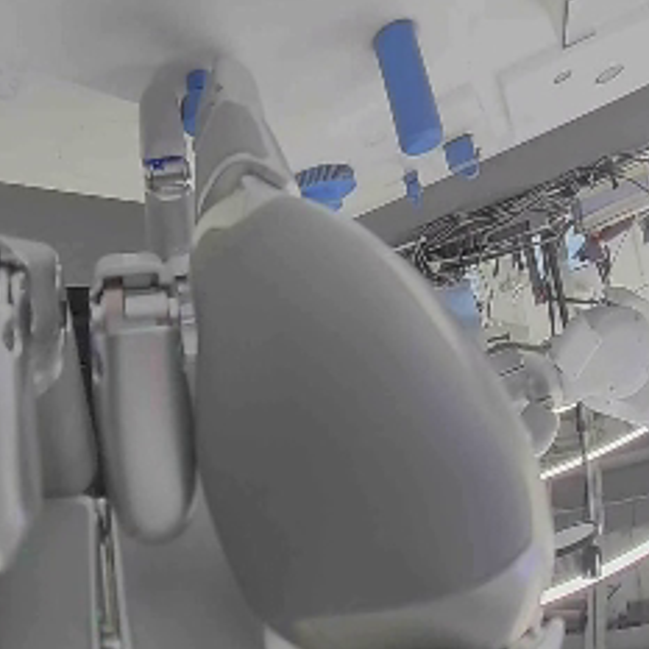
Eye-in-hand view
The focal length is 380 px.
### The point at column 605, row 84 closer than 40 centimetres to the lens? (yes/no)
Yes.

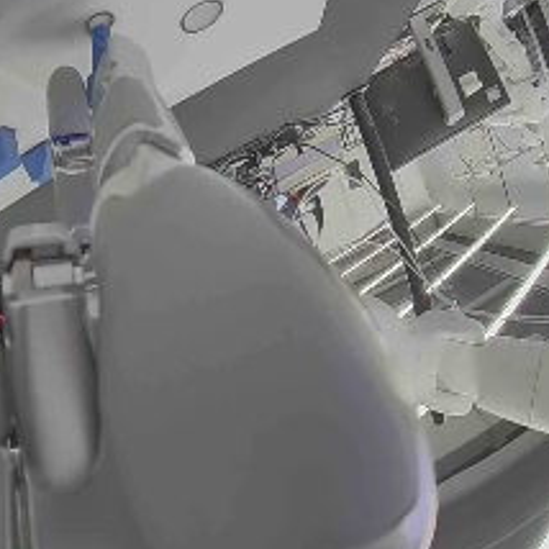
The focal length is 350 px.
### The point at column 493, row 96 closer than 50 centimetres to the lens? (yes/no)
No.

